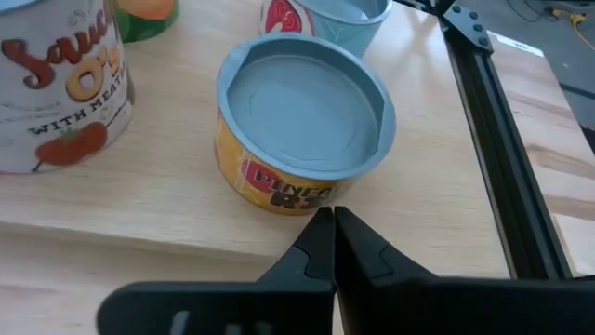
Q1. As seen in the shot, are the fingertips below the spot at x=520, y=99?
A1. yes

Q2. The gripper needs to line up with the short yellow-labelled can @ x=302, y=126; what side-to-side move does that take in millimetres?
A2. 10 to the left

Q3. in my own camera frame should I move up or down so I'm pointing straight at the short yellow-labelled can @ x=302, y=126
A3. up

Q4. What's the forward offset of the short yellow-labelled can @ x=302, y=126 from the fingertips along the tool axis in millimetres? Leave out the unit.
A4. 11

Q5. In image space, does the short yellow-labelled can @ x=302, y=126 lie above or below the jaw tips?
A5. above

